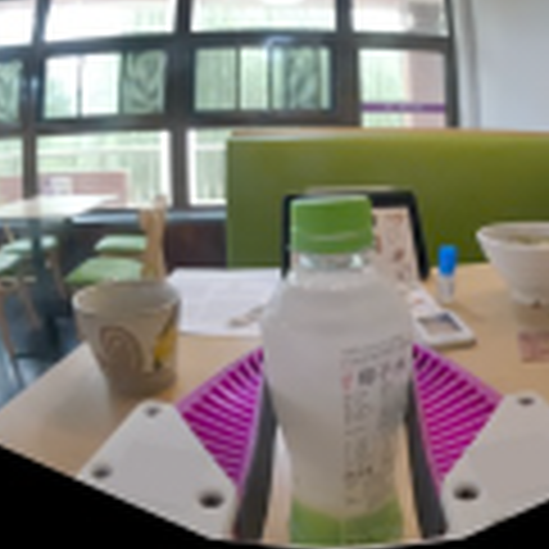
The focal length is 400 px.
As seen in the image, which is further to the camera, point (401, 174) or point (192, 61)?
point (192, 61)

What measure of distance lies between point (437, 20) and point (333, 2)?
925 mm

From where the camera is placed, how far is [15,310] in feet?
7.849

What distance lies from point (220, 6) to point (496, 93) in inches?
88.29

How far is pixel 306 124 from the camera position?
2944 mm

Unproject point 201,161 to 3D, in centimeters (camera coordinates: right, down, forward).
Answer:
(-58.8, -86.6, 300.7)

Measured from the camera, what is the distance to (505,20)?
1.855 meters

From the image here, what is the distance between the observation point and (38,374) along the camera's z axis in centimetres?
168.7

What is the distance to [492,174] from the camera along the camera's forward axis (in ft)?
3.788

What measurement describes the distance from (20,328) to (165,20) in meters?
2.532

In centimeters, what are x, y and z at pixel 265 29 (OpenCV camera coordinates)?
(-12.8, -188.8, 268.8)

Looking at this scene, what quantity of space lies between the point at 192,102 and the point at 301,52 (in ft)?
3.119

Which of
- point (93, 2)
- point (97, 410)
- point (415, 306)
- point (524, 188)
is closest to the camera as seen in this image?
point (97, 410)

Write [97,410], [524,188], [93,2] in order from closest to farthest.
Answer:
[97,410], [524,188], [93,2]

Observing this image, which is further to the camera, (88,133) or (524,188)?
(88,133)

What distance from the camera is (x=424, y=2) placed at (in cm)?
258.8

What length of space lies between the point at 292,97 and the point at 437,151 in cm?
201.8

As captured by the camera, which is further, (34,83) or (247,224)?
(34,83)

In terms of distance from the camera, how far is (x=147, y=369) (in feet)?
1.135

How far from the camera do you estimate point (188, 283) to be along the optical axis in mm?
704

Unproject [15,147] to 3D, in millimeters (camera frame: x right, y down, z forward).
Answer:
(-2346, -944, 2816)

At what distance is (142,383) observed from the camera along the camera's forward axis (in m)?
0.348

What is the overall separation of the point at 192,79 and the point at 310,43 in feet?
3.235
